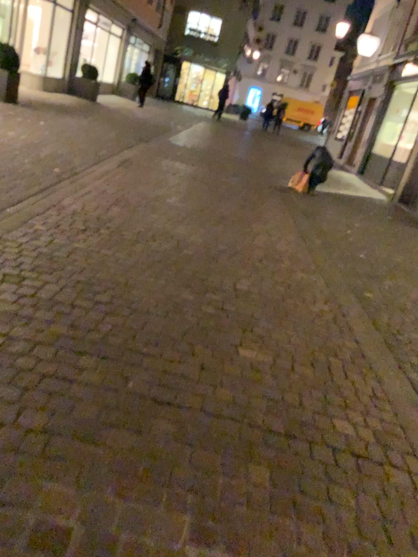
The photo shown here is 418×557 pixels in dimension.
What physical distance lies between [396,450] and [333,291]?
2.03 m

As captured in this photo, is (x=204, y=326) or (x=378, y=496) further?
(x=204, y=326)

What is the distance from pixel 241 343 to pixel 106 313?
31.0 inches

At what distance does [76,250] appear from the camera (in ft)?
11.1

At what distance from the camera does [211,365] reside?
7.81 ft

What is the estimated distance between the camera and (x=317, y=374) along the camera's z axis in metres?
2.65

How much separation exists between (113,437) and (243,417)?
0.60 metres

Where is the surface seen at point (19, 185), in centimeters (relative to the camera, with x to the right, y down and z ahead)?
(-187, -87, 462)

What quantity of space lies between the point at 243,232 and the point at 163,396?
309cm

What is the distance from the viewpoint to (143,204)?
16.3 feet

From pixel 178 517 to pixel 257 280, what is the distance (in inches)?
95.1

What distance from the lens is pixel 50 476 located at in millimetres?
1508

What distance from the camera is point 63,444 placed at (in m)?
1.64

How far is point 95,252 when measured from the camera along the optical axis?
11.2 ft

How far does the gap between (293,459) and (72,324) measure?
1.27 meters

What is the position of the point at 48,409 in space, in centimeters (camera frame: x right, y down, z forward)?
(-62, 53, 179)

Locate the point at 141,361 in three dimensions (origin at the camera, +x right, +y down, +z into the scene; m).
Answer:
(-0.32, 0.43, 2.26)

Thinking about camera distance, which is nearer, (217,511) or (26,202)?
(217,511)

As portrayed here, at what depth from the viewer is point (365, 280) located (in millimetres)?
4617

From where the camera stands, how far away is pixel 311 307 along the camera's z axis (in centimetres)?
361

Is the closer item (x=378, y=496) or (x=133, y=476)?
(x=133, y=476)

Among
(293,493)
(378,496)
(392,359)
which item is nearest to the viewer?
(293,493)

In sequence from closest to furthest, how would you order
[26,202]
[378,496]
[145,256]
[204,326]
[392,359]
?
[378,496] < [204,326] < [392,359] < [145,256] < [26,202]
